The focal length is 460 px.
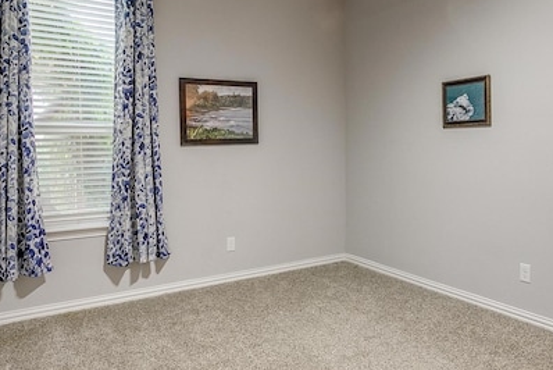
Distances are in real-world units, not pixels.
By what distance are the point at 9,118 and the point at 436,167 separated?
300 cm

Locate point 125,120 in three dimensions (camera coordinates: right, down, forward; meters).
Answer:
(-1.07, -0.47, 3.42)

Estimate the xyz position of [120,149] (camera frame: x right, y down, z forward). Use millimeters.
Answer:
(-1107, -264, 3435)

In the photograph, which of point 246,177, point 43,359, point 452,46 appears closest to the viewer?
point 43,359

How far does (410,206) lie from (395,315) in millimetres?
1033

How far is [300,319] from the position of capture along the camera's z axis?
125 inches

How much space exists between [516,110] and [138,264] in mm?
2970

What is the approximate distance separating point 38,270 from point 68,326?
1.34ft

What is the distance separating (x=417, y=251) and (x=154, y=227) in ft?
6.90

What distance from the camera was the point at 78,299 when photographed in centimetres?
352

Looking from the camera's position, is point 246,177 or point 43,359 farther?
point 246,177

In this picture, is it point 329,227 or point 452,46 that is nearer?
point 452,46

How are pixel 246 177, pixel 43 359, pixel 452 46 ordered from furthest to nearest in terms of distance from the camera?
1. pixel 246 177
2. pixel 452 46
3. pixel 43 359

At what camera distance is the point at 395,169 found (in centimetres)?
399

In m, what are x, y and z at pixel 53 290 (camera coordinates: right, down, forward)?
(-1.52, 0.71, 3.44)

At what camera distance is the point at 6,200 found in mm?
3081

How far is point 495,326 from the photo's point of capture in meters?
2.89

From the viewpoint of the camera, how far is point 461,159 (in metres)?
3.33

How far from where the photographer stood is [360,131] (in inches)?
173

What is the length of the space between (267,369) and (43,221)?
1.87 meters

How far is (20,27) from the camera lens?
10.0 ft

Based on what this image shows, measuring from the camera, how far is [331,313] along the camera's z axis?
10.7ft

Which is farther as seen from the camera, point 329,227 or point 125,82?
point 329,227
